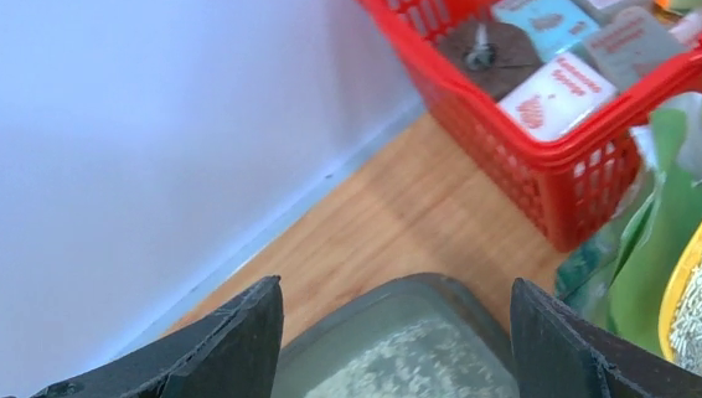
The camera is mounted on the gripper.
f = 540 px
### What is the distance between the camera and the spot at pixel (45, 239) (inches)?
22.0 in from the camera.

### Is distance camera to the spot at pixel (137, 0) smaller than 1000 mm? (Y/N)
Y

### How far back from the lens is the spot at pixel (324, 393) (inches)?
Roughly 21.8 in from the viewpoint.

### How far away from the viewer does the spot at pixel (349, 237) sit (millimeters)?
The spot at pixel (349, 237) sits about 650 mm away.

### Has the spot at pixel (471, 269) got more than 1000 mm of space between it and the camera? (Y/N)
N

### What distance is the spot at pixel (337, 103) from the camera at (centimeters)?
Its depth is about 67.1 cm.

